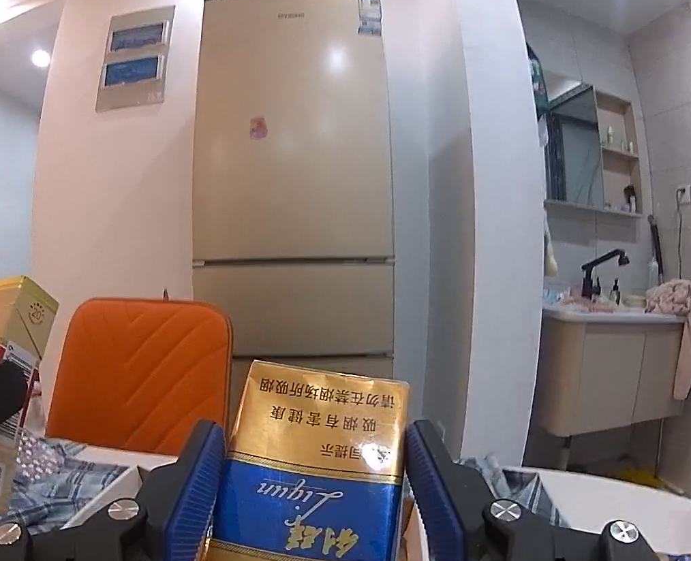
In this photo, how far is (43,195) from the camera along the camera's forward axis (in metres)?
1.44

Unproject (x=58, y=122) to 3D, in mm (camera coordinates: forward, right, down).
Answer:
(1431, -1233, -738)

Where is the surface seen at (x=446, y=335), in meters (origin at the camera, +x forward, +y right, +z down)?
(1.391, 0.346, 0.182)

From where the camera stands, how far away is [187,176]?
1.49m

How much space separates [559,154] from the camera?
1.60m

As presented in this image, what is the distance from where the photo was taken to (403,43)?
156.6cm

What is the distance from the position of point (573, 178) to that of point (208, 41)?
4.969 ft

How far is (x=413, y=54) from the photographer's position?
1.57m

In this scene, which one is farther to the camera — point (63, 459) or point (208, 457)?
point (63, 459)

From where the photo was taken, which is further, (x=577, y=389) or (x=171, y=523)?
(x=577, y=389)

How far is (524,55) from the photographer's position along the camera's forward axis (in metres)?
1.15

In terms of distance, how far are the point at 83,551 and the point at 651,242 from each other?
2.26 m

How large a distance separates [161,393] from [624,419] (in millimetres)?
1526

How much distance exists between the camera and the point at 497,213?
3.806 feet

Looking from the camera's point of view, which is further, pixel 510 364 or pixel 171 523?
pixel 510 364

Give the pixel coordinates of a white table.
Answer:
(655,515)

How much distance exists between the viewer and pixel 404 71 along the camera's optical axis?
1570mm

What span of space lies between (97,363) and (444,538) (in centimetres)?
60.9
